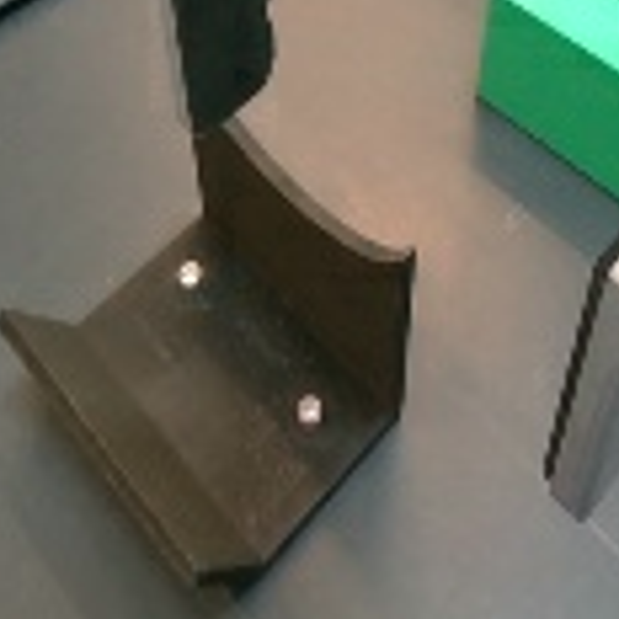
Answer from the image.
Input: distance camera the spot at (x=578, y=18)
Output: 38.5cm.
Input: Let me know the depth of the spot at (x=578, y=552).
Output: 30.8cm.
Input: What distance is the spot at (x=504, y=413) from the camera at?
Output: 34.1cm.
Input: Is the spot at (x=541, y=530) nearer the camera than the spot at (x=488, y=306), or is it the reverse?
Output: The spot at (x=541, y=530).
Input: Please estimate how far the spot at (x=504, y=413) lies from the spot at (x=541, y=530).
Output: 4.3cm.
Input: Along the viewing direction, how far away is the spot at (x=61, y=333)?
Output: 34.4cm.
